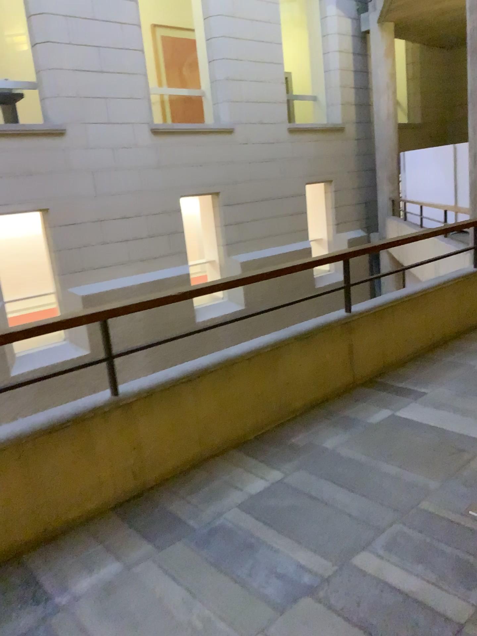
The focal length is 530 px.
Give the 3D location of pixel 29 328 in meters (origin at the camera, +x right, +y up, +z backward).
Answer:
(-0.90, -0.07, -2.31)

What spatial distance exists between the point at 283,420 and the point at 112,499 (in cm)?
118

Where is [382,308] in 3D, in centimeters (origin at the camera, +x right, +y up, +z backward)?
(108, 2, -396)

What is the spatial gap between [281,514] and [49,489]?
1.02 meters

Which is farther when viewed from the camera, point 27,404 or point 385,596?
point 27,404

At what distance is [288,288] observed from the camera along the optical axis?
3.47m

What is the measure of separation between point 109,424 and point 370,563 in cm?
129

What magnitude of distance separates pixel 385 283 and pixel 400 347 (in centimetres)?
67

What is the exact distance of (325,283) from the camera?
12.2 feet

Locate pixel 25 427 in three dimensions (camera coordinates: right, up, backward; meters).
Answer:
(-0.90, -0.49, -2.25)

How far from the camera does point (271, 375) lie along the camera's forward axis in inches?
126

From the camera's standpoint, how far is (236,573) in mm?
1979

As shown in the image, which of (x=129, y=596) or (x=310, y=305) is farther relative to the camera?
(x=310, y=305)

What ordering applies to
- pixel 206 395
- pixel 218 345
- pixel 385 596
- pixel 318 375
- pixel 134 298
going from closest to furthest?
pixel 385 596
pixel 134 298
pixel 206 395
pixel 218 345
pixel 318 375

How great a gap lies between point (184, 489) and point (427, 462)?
120 cm

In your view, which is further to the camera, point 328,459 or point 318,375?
point 318,375

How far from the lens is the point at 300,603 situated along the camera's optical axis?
1797mm

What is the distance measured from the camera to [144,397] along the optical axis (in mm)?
2637

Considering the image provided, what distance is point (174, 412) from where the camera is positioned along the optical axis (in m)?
2.76

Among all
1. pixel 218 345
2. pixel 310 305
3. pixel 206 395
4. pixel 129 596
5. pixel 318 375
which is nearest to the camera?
pixel 129 596

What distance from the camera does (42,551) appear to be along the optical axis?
223 centimetres

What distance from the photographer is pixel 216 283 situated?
2.93 meters

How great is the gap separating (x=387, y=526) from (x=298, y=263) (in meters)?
1.71
